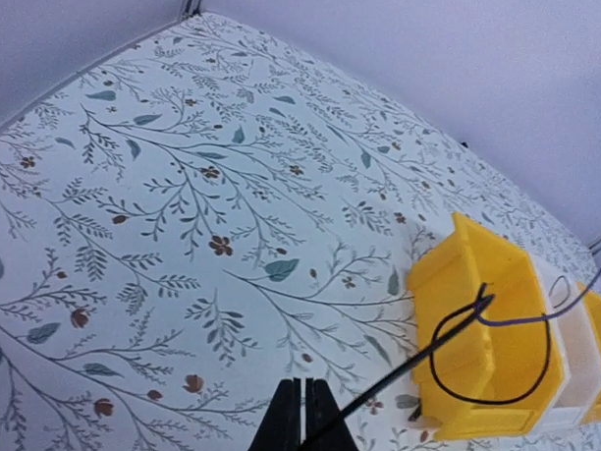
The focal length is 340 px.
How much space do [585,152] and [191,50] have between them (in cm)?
81.9

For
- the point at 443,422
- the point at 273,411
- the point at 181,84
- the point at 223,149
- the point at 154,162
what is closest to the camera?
the point at 273,411

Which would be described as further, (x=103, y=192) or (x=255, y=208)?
(x=255, y=208)

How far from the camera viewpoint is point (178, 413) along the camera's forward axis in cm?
16.5

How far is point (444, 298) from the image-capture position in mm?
252

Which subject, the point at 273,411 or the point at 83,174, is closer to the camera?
the point at 273,411

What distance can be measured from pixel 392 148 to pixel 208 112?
25.8 centimetres

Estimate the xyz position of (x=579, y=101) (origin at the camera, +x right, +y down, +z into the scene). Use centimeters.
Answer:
(57.8, -25.5, 49.2)

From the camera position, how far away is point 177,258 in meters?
0.226

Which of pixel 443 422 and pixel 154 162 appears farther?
pixel 154 162

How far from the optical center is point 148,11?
0.425 meters

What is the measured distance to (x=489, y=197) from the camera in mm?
517

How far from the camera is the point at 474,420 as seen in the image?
19.0cm

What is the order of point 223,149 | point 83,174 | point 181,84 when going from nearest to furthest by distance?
point 83,174 < point 223,149 < point 181,84

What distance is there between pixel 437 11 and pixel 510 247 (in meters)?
0.442

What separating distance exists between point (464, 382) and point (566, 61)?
25.18 inches

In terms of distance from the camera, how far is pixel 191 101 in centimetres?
33.6

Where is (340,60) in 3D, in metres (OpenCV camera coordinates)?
(0.075, -0.313, 0.581)

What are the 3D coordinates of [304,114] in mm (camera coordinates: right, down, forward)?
(6, -141, 411)

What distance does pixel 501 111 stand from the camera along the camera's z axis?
22.34 inches

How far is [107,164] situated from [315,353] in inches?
8.75

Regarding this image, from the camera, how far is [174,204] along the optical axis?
0.825 feet

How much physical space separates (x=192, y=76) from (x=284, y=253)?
25.6 centimetres
